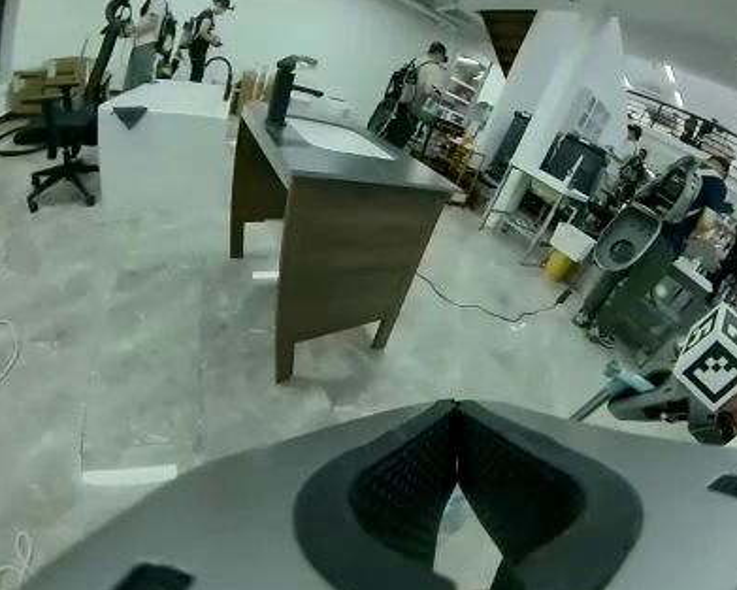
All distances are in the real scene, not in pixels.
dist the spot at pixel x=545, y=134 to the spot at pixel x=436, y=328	2.36 m
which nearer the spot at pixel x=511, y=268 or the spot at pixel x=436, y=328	the spot at pixel x=436, y=328
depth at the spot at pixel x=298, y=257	0.69 m
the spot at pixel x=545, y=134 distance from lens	2.16 m
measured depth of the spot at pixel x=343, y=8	3.32 m
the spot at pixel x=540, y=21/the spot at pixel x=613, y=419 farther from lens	the spot at pixel x=540, y=21
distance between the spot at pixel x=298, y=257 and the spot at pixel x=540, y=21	3.95 m
